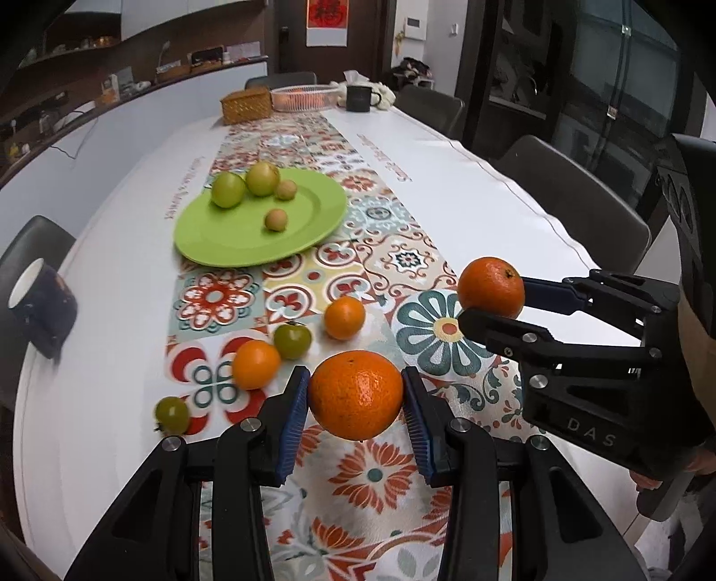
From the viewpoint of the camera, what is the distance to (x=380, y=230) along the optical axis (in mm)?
309

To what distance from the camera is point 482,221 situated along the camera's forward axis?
0.343 m

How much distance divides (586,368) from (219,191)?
378 millimetres

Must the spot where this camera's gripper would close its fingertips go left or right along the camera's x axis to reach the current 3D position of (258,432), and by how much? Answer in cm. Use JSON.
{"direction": "left", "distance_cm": 2.8}

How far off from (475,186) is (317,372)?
1.478 feet

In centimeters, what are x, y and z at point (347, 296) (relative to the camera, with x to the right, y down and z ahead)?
(-0.6, -0.5, 21.0)

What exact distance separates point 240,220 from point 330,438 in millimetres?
269

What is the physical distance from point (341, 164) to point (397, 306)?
1.038ft

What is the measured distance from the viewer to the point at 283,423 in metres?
0.077

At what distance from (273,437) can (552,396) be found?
9.1 centimetres

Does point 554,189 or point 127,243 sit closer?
point 127,243

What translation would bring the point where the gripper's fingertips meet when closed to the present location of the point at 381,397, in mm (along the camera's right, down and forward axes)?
(10, 0, -33)

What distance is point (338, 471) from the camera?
0.153 metres

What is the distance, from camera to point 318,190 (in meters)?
0.336

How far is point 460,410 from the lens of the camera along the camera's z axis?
0.592 ft

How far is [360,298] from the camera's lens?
243 mm

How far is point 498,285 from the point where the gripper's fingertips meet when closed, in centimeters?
8.9

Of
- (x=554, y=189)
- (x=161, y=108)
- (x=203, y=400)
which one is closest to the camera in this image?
(x=203, y=400)

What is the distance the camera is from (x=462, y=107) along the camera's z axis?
0.589 m

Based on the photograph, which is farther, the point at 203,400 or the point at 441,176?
the point at 441,176

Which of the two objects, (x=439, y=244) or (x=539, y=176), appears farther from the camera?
(x=539, y=176)

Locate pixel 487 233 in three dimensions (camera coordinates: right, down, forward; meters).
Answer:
(0.174, -0.092, 0.324)

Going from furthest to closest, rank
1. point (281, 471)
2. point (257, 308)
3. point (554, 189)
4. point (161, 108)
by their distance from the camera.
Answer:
point (161, 108) → point (554, 189) → point (257, 308) → point (281, 471)

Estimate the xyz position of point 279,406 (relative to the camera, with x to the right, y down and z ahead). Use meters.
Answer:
(-0.025, 0.035, 0.085)

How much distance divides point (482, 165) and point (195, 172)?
1.943 ft

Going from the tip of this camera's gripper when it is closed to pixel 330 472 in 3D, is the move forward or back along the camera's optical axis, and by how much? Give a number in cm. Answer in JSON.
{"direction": "forward", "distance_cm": 2.1}

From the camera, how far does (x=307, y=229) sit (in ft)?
0.933
